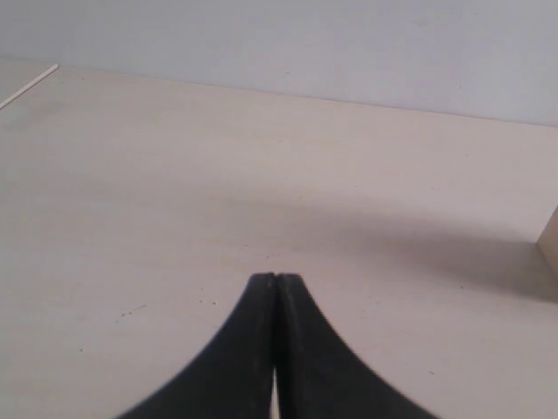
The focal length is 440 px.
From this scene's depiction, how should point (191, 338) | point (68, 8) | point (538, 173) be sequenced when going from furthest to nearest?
point (68, 8), point (538, 173), point (191, 338)

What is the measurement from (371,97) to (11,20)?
530mm

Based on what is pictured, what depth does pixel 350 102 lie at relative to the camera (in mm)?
649

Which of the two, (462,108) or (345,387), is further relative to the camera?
(462,108)

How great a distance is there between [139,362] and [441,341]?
0.690ft

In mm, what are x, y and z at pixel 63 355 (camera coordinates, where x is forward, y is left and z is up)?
(288, 138, -93)

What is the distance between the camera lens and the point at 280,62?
62.2 cm

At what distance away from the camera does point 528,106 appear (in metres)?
0.633

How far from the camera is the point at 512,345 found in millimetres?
330

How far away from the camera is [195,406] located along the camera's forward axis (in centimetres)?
6.2

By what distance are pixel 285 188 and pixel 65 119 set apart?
285mm

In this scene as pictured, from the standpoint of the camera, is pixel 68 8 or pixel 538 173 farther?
pixel 68 8

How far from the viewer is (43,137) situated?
19.27 inches

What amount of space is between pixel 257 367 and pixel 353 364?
0.053ft

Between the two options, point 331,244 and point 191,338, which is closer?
point 191,338

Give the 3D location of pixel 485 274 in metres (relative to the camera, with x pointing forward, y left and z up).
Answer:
(0.387, -0.178, -0.056)

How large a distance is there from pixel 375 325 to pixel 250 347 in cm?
26.9

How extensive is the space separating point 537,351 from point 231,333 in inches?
12.65

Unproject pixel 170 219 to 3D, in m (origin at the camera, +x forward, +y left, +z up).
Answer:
(0.402, 0.099, -0.009)

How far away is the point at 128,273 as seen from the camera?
1.137ft

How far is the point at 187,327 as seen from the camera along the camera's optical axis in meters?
0.313

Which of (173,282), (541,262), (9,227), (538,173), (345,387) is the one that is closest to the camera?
(345,387)

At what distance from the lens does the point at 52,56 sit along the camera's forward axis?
64.7 centimetres
